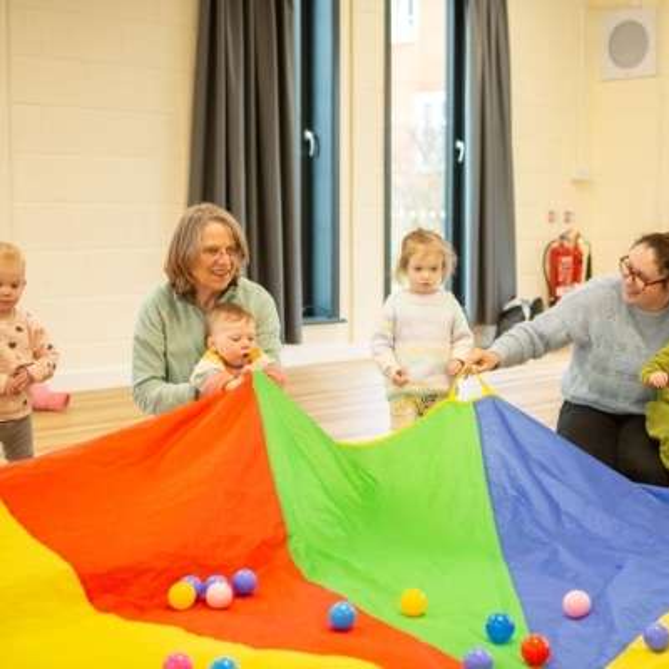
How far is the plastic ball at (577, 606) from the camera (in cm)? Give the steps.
Endpoints: (561, 604), (592, 604)
Real size ≈ 5.6 cm
Size in pixels = 592 − 561 = 31 px
Focal length ≈ 1230 px
Distance = focal length × real size / size in pixels = 1230 × 5.6 / 31 = 222.2 cm
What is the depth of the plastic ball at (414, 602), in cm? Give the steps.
Endpoints: (412, 587), (412, 617)
Real size ≈ 5.4 cm
Size in pixels = 617 − 587 = 30 px
Distance = focal length × real size / size in pixels = 1230 × 5.4 / 30 = 221.4 cm
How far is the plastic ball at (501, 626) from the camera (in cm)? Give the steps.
Endpoints: (499, 612), (499, 644)
Real size ≈ 5.5 cm
Size in pixels = 644 − 612 = 32 px
Distance = focal length × real size / size in pixels = 1230 × 5.5 / 32 = 211.4 cm
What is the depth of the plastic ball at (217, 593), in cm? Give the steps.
Endpoints: (219, 580), (219, 609)
Real size ≈ 5.2 cm
Size in pixels = 609 − 580 = 29 px
Distance = focal length × real size / size in pixels = 1230 × 5.2 / 29 = 220.6 cm
